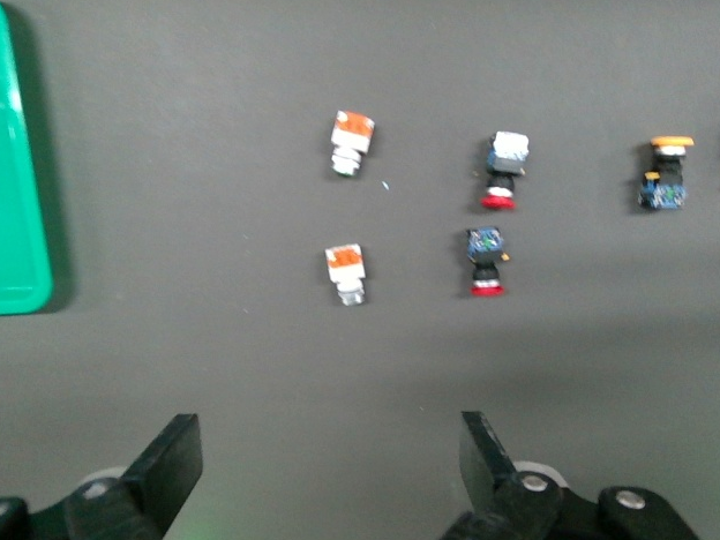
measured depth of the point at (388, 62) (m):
0.48
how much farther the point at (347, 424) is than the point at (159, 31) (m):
0.08
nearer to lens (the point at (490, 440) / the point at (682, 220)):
point at (490, 440)
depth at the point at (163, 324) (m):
0.53
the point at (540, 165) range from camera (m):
0.51
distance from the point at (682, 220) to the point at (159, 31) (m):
0.63
